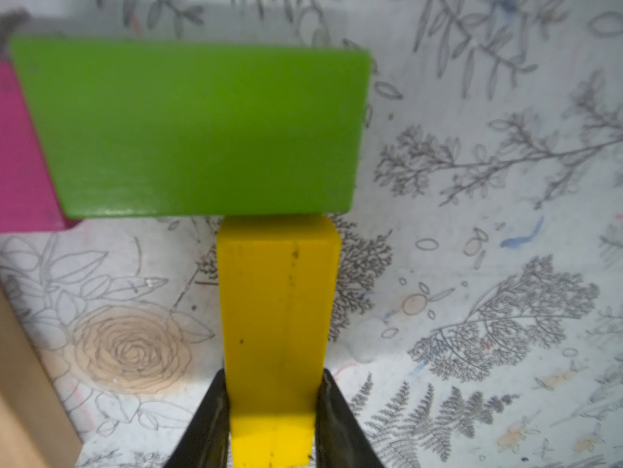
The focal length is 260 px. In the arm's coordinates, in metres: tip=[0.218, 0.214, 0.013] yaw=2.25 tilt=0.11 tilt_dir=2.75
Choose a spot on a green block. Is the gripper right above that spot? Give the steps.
Green block: at (202, 129)
Spot straight below the gripper: (274, 383)
Error right in the picture ~ -0.017 m
Error up in the picture ~ 0.081 m
Picture right, in the arm's axes = (cos(yaw), sin(yaw)) = (cos(2.25), sin(2.25)) = (-0.628, 0.778)
Picture up, in the arm's axes = (-sin(yaw), cos(yaw)) = (-0.778, -0.628)
Move = error right * picture right + error up * picture up = -0.017 * (-0.628, 0.778) + 0.081 * (-0.778, -0.628) = (-0.052, -0.064) m
Goal = tip + move = (0.218, 0.214) + (-0.052, -0.064) = (0.166, 0.150) m
Distance to move = sqrt((-0.052)**2 + (-0.064)**2) = 0.082 m
Lined up (within 0.02 m)? 0.082 >= 0.02, so no
